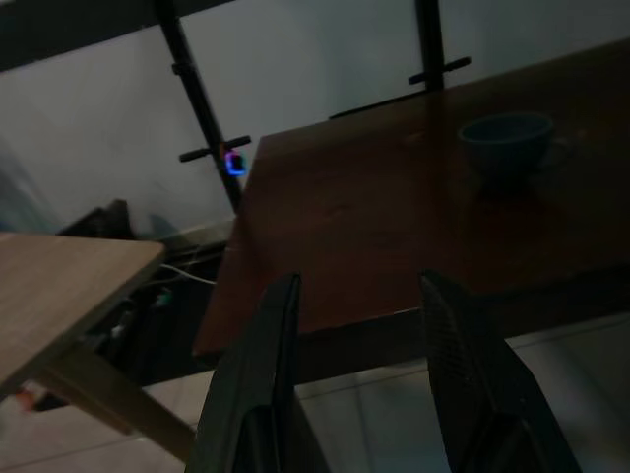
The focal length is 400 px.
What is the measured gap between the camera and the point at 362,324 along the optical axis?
29.6 cm

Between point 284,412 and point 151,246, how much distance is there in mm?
474

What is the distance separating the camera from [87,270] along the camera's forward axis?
0.510 metres

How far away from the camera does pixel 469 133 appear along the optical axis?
1.442 ft

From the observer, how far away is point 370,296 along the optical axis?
12.39 inches

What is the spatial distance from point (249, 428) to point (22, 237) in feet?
2.878

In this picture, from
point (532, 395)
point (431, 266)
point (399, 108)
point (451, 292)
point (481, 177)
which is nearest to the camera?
point (532, 395)

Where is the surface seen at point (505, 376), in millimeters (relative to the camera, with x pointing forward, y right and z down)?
(71, 33, 26)

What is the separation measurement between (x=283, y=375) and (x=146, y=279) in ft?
1.465

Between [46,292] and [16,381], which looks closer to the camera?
[16,381]

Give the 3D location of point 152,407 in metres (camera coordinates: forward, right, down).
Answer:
(0.572, -0.238, 0.254)

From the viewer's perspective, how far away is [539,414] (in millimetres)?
66

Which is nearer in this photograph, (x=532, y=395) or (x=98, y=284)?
(x=532, y=395)

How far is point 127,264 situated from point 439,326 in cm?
46.7

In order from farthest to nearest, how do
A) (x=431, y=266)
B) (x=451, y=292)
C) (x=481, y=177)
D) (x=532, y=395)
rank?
1. (x=481, y=177)
2. (x=431, y=266)
3. (x=451, y=292)
4. (x=532, y=395)

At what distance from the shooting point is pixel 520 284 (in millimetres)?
281

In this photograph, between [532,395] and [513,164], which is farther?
[513,164]

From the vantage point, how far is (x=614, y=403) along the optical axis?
825mm

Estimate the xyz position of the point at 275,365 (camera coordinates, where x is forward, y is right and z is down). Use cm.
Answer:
(7.2, -0.8, 2.4)

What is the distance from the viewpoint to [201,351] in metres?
0.325

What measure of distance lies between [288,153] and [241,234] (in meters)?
0.287

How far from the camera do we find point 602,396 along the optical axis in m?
0.842

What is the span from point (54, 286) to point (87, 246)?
0.098m
